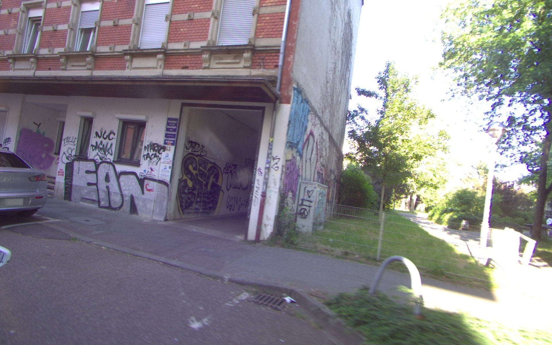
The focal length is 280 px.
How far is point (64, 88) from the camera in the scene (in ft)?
28.7

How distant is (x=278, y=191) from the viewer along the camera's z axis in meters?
7.06

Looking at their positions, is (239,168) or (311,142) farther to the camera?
(239,168)

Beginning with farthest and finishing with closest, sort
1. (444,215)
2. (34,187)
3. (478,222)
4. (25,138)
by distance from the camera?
(444,215) → (478,222) → (25,138) → (34,187)

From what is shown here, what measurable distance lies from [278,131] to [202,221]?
3.87m

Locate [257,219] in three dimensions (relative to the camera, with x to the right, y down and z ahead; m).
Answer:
(-0.51, 0.96, 7.17)

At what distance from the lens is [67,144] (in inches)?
377

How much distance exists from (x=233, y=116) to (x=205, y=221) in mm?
3939

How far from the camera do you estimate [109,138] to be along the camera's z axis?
8885 mm

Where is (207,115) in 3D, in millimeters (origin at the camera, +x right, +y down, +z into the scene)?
(-2295, -2045, 9354)

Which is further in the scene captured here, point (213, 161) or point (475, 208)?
point (475, 208)

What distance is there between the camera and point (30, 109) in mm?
10636

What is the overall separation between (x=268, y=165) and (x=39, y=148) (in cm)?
1004

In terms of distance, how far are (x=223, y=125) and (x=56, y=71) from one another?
20.2 ft

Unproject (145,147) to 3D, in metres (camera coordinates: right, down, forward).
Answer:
(-3.93, -0.93, 8.48)

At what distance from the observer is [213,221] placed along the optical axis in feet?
30.0

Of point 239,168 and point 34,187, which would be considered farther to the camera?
point 239,168

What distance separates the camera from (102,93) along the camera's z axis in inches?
337

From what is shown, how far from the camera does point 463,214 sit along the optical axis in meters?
22.1

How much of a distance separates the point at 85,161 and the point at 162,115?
322 cm

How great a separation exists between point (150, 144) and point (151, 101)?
1.24 meters

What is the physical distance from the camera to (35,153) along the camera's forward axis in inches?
436

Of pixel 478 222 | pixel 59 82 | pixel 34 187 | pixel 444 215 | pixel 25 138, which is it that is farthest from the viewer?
pixel 444 215
